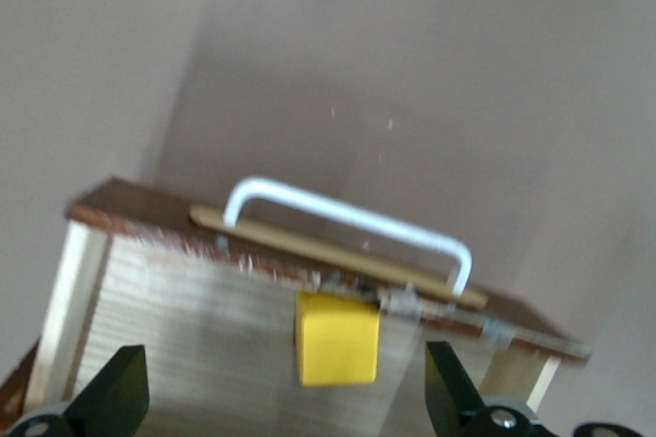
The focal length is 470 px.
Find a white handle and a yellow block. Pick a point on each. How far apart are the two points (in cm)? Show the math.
White handle: pixel (255, 187), depth ≈ 28.6 cm
Yellow block: pixel (335, 327), depth ≈ 29.2 cm
Difference in the image plane ≈ 10.0 cm
Depth difference = 29.2 - 28.6 = 0.6 cm
Distance = √(difference in the image plane² + depth difference²) = √(10.0² + 0.6²) = 10.0 cm
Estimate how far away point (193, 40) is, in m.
0.402
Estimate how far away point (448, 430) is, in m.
0.123
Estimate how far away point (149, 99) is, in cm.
41.0
